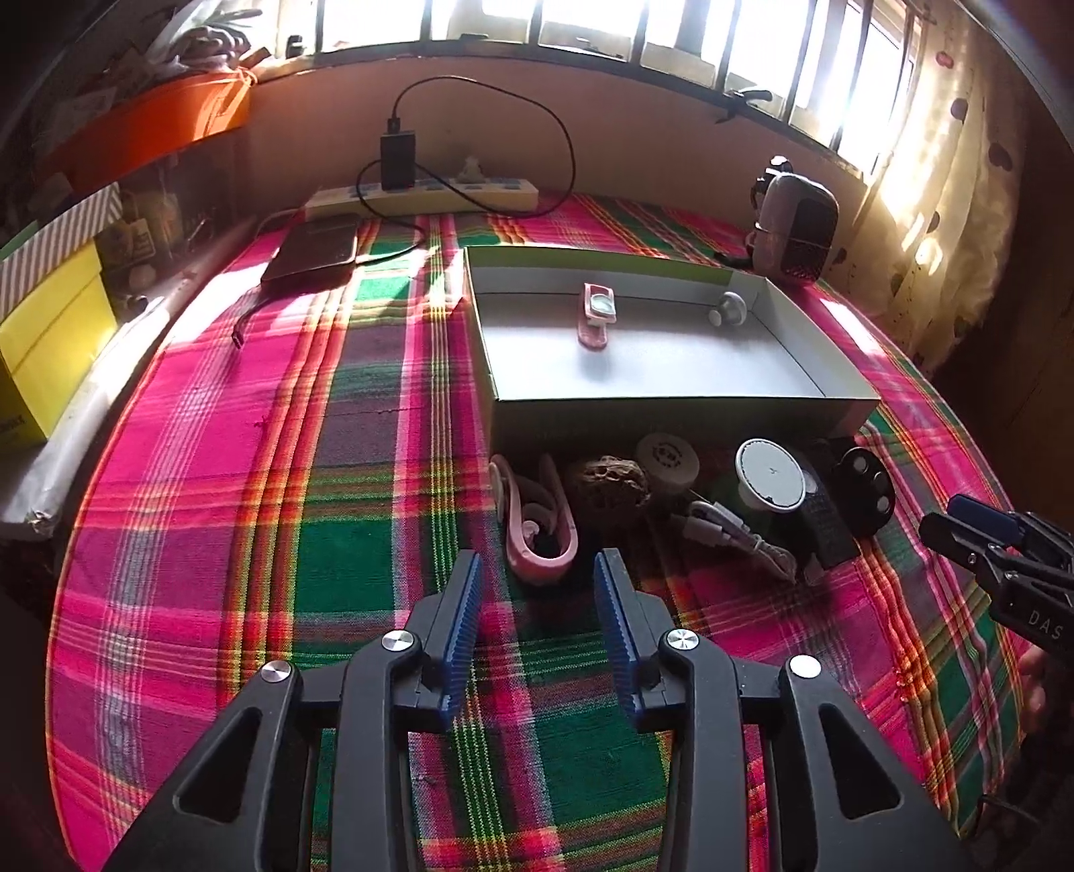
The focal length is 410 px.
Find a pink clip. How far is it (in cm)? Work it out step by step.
Location: (546, 507)
Edges: (504, 523), (570, 510)
Span in the image = sqrt((570 - 504)^2 + (523 - 510)^2) = 67 px
True span: about 2.2 cm
Depth = focal length * true span / span in the image = 410 * 2.2 / 67 = 13.5 cm
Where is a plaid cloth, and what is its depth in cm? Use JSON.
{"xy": [288, 488], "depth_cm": 14.6}
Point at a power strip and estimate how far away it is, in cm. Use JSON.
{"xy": [512, 195], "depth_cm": 37.8}
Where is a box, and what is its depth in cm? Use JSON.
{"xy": [770, 376], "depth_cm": 24.1}
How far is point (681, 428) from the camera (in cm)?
17.0
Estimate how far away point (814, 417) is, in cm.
18.7
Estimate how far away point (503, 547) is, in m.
0.14
